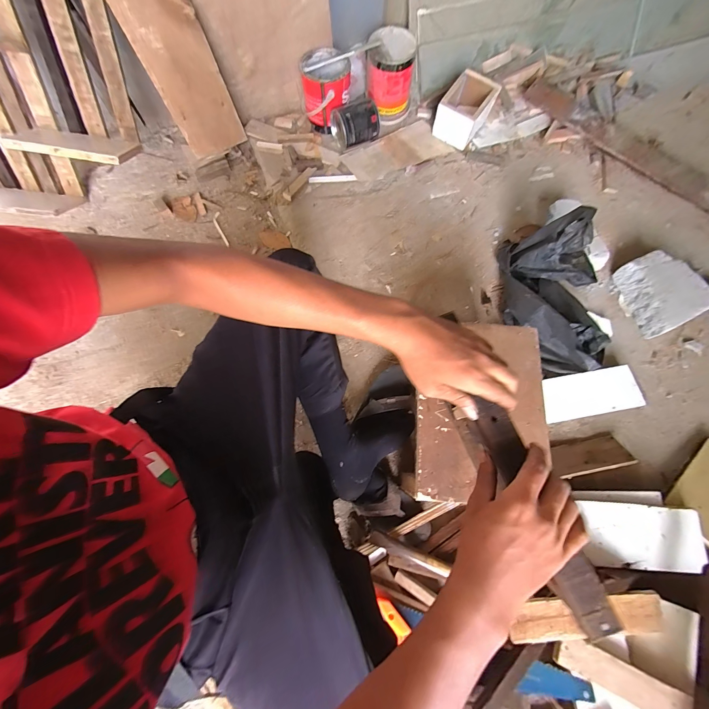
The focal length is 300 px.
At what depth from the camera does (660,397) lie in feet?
2.504

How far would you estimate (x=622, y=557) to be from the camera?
0.604 metres

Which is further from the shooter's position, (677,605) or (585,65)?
(585,65)

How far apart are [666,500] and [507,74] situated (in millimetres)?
1360

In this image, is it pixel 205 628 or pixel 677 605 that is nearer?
pixel 205 628

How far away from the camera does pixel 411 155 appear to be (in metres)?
0.977

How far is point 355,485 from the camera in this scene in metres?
0.592

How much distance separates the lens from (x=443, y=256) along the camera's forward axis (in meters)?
0.881

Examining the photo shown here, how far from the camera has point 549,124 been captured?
3.314 feet

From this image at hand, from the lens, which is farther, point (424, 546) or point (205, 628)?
point (424, 546)

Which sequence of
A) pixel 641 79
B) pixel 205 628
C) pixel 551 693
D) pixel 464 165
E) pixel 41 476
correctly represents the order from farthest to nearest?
pixel 641 79 → pixel 464 165 → pixel 551 693 → pixel 205 628 → pixel 41 476

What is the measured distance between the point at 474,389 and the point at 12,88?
4.397ft

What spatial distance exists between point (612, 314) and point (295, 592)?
99.7 cm

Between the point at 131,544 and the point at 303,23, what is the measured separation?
4.171ft

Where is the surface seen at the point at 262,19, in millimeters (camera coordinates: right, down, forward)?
(-253, -920, 834)

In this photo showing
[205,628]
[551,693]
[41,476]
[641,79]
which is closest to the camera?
[41,476]

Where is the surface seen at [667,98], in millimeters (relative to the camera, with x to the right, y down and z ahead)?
(1124, -919, 1090)

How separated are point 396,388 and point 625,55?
1.563 meters

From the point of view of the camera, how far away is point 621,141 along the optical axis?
98.9cm

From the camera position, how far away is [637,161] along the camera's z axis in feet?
3.169

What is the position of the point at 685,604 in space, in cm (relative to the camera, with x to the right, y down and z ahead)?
(61.4, 46.5, 56.4)

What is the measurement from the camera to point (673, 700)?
50.1cm

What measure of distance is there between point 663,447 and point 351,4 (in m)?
1.667
